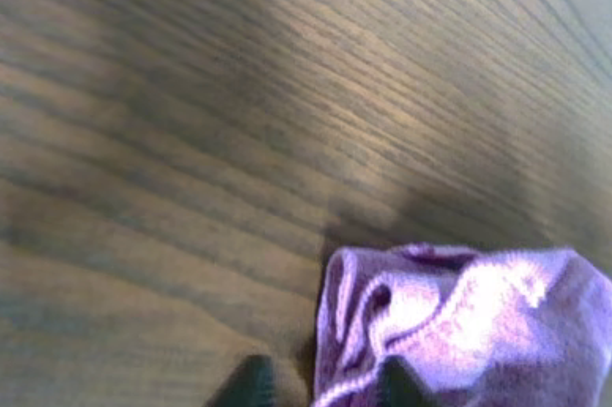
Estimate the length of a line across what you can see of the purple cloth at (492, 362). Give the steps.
True size ≈ 10.8 cm
Endpoints: (316, 362), (611, 362)
Size in pixels = 611 − 316 = 295 px
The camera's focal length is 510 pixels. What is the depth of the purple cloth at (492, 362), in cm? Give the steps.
Depth = focal length × true size / size in pixels = 510 × 10.8 / 295 = 18.7 cm
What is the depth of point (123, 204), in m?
0.155
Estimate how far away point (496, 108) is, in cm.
26.3
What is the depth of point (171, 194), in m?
0.164
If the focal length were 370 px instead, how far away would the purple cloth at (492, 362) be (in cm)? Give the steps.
Depth = focal length × true size / size in pixels = 370 × 10.8 / 295 = 13.5 cm
